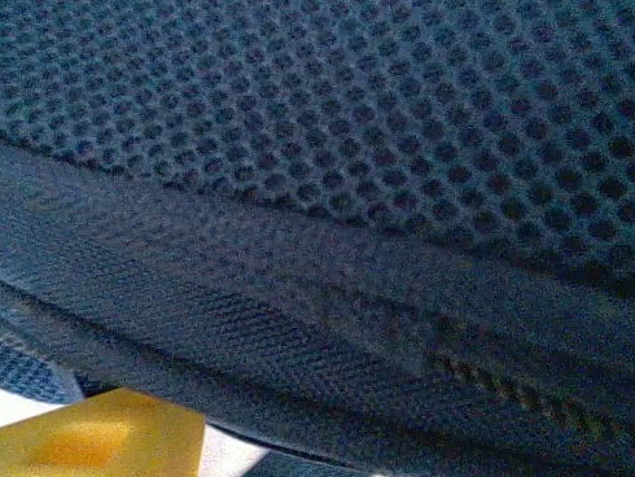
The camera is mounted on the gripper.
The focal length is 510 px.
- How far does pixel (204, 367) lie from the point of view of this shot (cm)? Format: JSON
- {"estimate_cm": 7.1}
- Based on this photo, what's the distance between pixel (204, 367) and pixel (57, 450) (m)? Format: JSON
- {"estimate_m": 0.024}
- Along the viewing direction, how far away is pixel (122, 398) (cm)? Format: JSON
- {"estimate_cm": 7.9}
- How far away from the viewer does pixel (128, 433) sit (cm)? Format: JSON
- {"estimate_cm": 7.0}
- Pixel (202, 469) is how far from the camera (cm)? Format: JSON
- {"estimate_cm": 16.6}
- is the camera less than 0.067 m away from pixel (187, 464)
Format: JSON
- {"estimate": false}
